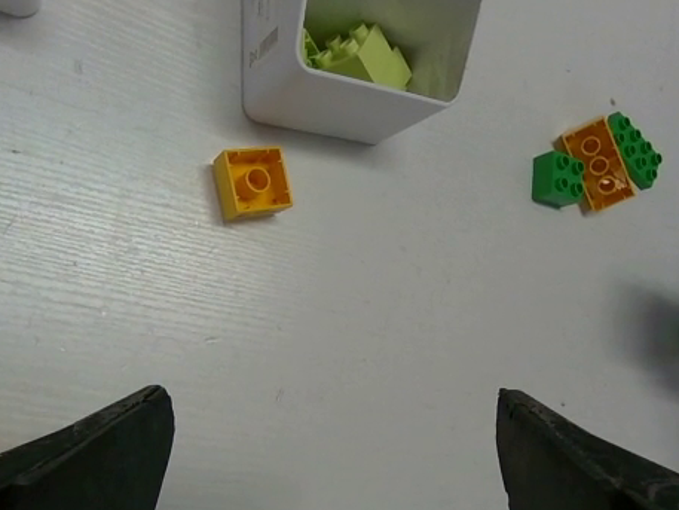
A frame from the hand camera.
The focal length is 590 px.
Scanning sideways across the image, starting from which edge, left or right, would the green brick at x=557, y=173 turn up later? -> left
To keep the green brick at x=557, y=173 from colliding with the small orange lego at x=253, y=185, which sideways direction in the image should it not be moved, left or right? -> left
